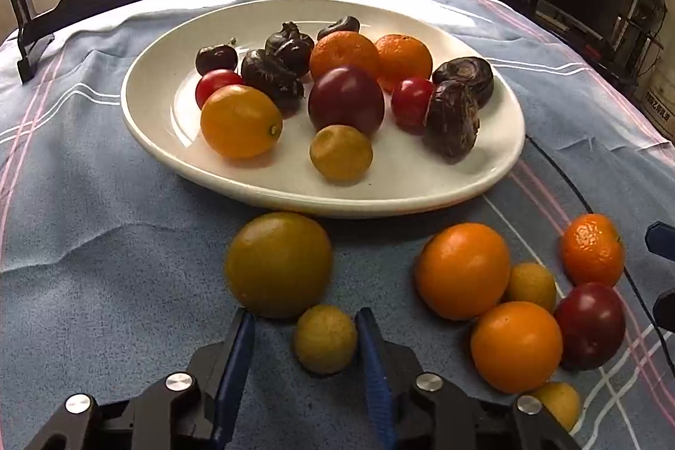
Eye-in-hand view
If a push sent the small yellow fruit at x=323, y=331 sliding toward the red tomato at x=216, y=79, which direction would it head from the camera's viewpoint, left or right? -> left
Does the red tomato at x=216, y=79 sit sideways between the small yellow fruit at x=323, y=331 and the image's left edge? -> yes
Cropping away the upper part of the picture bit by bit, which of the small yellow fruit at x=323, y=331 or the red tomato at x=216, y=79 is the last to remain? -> the small yellow fruit
